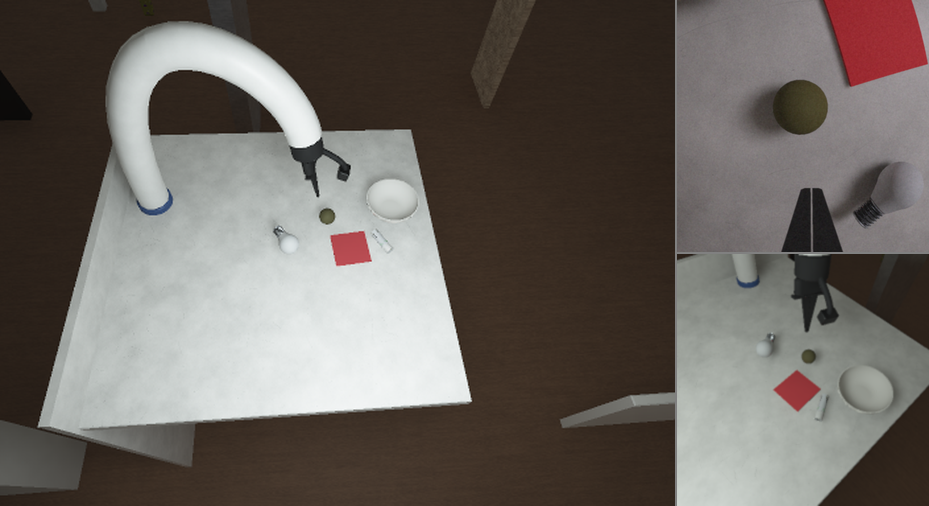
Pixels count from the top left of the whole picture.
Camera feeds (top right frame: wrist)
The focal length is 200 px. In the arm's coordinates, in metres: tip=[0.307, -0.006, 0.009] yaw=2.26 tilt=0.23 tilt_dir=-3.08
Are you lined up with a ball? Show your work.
Ball: pixel (800, 107)
Where the gripper would land: (795, 129)
Offset right in the image ≈ 0.002 m
Offset up in the image ≈ 0.029 m
Image right, in the arm's axes = (cos(yaw), sin(yaw)) = (cos(2.26), sin(2.26)) = (-0.636, 0.772)
Image up, in the arm's axes = (-sin(yaw), cos(yaw)) = (-0.772, -0.636)
Move = offset right × image right + offset up × image up = 0.002 × (-0.636, 0.772) + 0.029 × (-0.772, -0.636) = (-0.024, -0.017) m
Target = tip + move = (0.307, -0.006) + (-0.024, -0.017) = (0.283, -0.023) m
Distance to move = √((-0.024)² + (-0.017)²) = 0.029 m
Lined up (within 0.02 m)? 0.029 ≥ 0.02, so no
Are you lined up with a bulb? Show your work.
Bulb: pixel (891, 192)
Where the gripper would land: (795, 129)
Offset right in the image ≈ 0.084 m
Offset up in the image ≈ -0.056 m
Image right, in the arm's axes = (cos(yaw), sin(yaw)) = (cos(2.26), sin(2.26)) = (-0.636, 0.772)
Image up, in the arm's axes = (-sin(yaw), cos(yaw)) = (-0.772, -0.636)
Move = offset right × image right + offset up × image up = 0.084 × (-0.636, 0.772) + (-0.056) × (-0.772, -0.636) = (-0.010, 0.100) m
Target = tip + move = (0.307, -0.006) + (-0.010, 0.100) = (0.297, 0.094) m
Distance to move = √((-0.010)² + 0.100²) = 0.100 m
Lined up (within 0.02 m)? 0.100 ≥ 0.02, so no
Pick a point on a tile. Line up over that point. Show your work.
Tile: pixel (876, 37)
Where the gripper would land: (795, 129)
Offset right in the image ≈ 0.076 m
Offset up in the image ≈ 0.084 m
Image right, in the arm's axes = (cos(yaw), sin(yaw)) = (cos(2.26), sin(2.26)) = (-0.636, 0.772)
Image up, in the arm's axes = (-sin(yaw), cos(yaw)) = (-0.772, -0.636)
Move = offset right × image right + offset up × image up = 0.076 × (-0.636, 0.772) + 0.084 × (-0.772, -0.636) = (-0.113, 0.005) m
Target = tip + move = (0.307, -0.006) + (-0.113, 0.005) = (0.194, -0.001) m
Distance to move = √((-0.113)² + 0.005²) = 0.113 m
Lined up before moving (within 0.02 m)? 0.113 ≥ 0.02, so no
